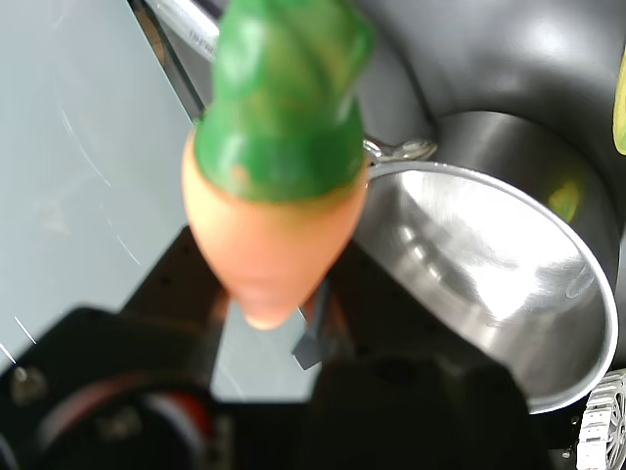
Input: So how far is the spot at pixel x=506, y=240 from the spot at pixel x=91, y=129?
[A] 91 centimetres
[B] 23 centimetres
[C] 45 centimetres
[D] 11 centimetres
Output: [C]
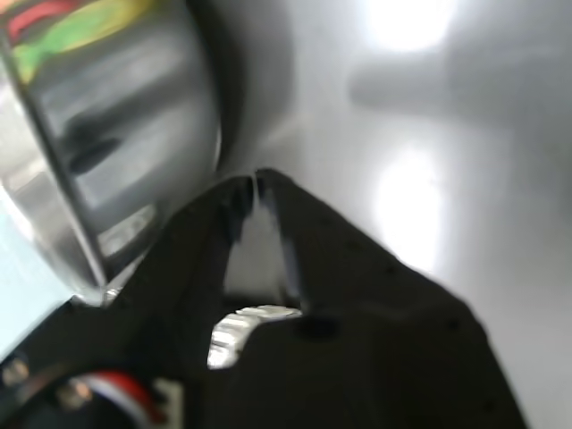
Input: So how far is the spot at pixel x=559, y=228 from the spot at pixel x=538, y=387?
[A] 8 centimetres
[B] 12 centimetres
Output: [B]
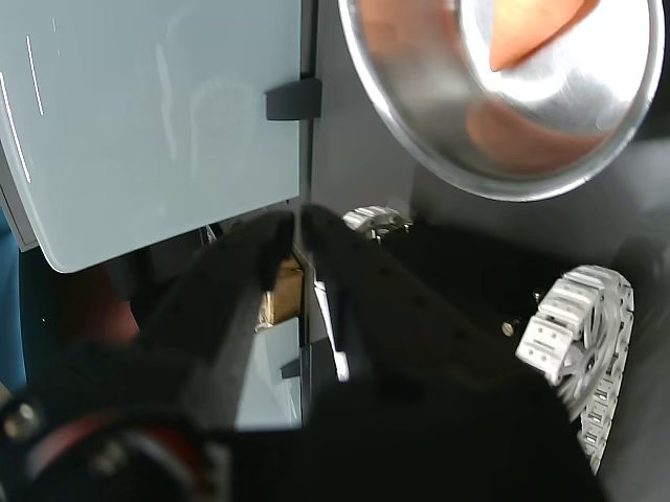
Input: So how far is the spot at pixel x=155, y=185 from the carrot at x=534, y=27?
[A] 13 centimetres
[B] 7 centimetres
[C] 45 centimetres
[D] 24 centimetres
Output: [C]
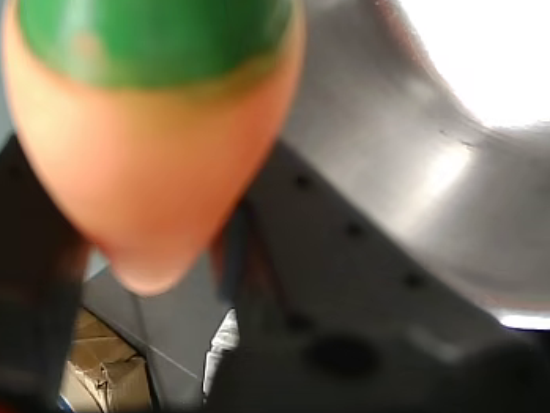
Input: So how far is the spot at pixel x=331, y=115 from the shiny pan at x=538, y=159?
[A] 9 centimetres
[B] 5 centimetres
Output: [A]
